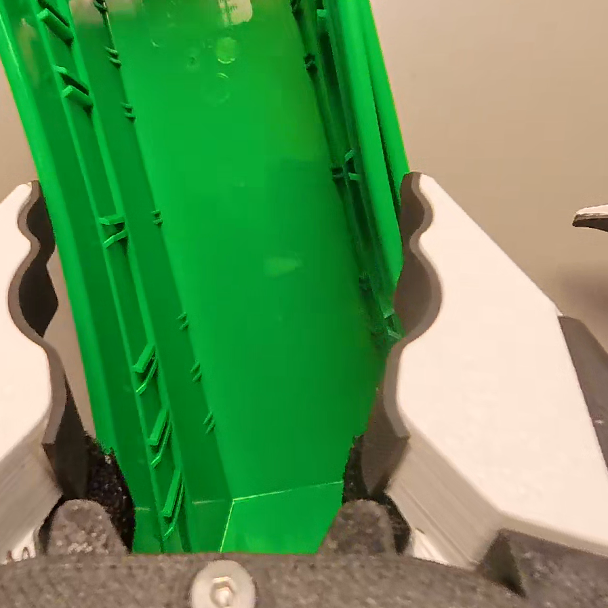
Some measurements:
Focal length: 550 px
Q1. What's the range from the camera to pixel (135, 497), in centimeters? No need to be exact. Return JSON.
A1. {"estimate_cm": 16}

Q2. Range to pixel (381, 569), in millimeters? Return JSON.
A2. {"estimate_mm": 58}

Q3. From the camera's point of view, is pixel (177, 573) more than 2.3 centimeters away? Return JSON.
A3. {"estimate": true}

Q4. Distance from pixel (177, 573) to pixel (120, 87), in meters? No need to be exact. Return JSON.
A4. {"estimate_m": 0.19}

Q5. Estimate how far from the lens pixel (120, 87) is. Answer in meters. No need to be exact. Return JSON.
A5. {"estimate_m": 0.20}

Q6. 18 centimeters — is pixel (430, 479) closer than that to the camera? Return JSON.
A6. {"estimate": true}

